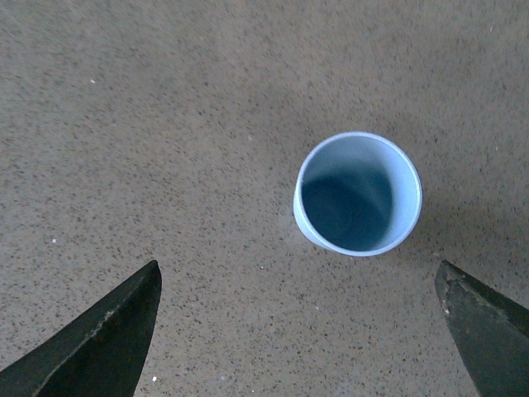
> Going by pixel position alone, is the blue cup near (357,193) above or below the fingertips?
above
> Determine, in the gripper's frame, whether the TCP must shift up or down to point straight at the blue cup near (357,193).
down
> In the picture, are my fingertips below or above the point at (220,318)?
above
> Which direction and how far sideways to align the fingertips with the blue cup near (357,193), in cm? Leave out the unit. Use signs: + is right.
7.4
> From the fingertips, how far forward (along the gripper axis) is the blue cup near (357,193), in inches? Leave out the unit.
7.1
